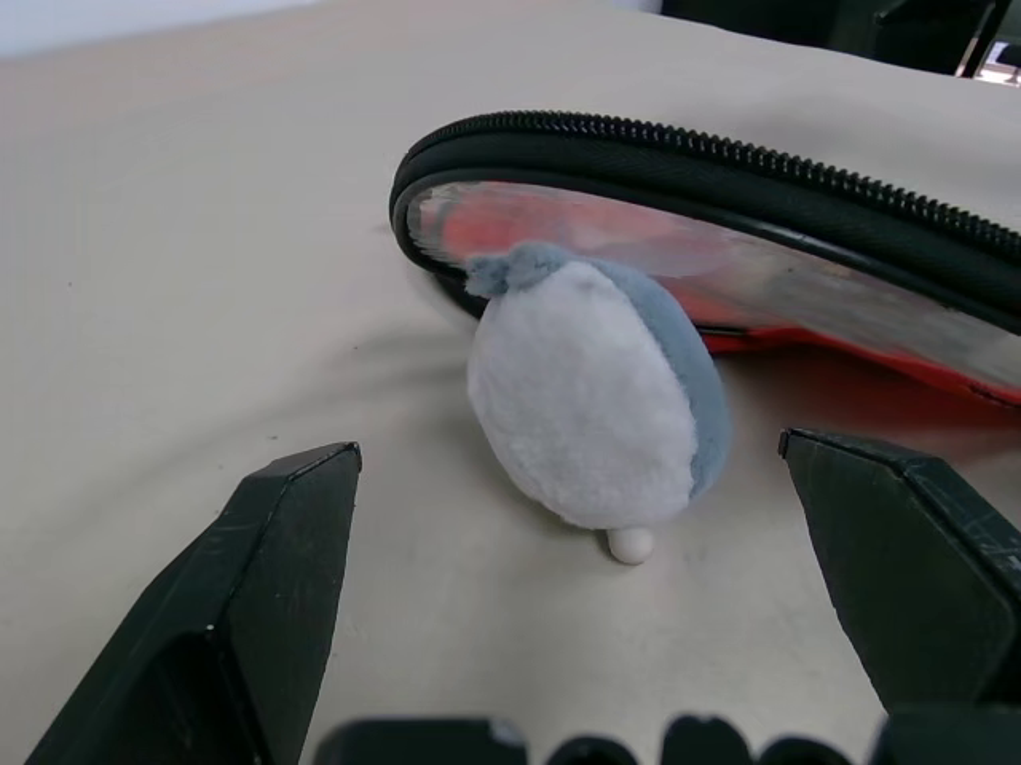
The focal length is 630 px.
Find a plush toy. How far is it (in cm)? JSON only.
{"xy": [599, 391], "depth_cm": 14.0}
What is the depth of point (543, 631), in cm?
16.2
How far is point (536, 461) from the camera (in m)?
0.155
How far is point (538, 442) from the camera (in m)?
0.153
